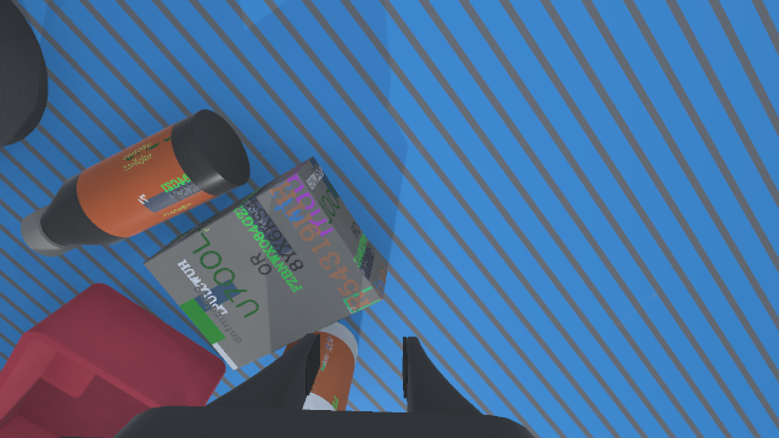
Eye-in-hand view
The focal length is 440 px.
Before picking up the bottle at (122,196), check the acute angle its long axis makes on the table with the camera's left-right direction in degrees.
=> 25 degrees
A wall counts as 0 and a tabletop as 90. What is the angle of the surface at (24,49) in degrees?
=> 0 degrees
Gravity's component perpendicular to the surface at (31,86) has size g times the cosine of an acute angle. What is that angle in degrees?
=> 90 degrees
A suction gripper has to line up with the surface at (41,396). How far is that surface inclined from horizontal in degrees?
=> 0 degrees
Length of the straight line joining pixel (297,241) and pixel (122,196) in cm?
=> 9.6 centimeters
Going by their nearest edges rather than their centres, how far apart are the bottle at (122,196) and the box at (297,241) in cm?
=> 0.8 centimeters
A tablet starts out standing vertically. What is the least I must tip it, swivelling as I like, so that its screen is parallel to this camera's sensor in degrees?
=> 68 degrees
